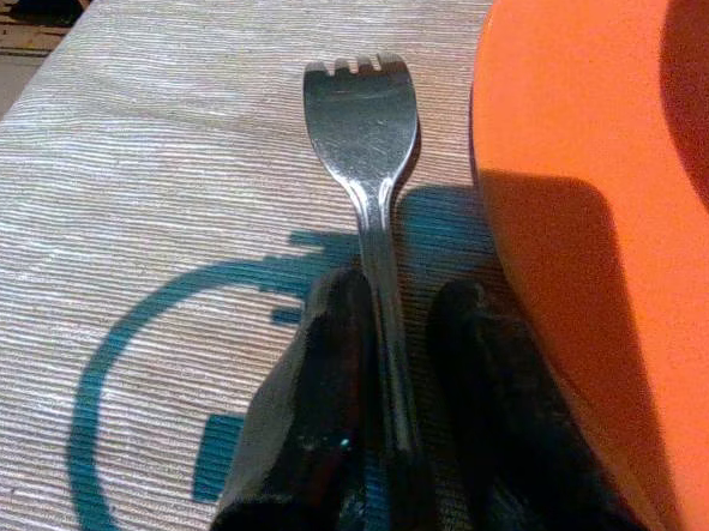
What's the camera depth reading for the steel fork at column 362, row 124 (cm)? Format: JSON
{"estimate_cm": 12.3}

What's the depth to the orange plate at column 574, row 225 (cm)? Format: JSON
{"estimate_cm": 9.9}

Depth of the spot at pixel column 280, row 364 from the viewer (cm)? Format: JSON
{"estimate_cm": 7.7}

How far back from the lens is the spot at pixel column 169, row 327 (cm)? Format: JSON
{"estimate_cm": 10.9}

